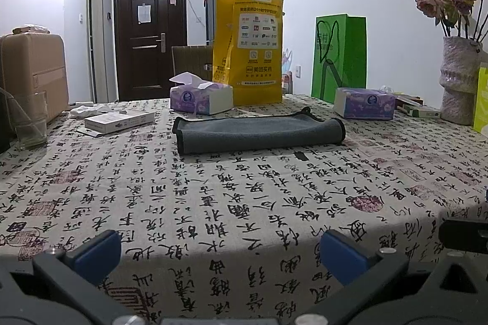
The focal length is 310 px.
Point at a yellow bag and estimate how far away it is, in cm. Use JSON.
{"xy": [249, 21], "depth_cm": 75.8}
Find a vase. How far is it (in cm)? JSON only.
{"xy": [463, 57], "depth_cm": 61.5}
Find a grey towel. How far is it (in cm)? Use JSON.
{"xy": [228, 134], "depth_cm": 49.2}
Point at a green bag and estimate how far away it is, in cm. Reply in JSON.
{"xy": [340, 45], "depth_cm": 82.3}
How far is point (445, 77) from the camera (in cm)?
69.4
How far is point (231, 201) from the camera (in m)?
0.344
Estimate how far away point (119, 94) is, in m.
4.837
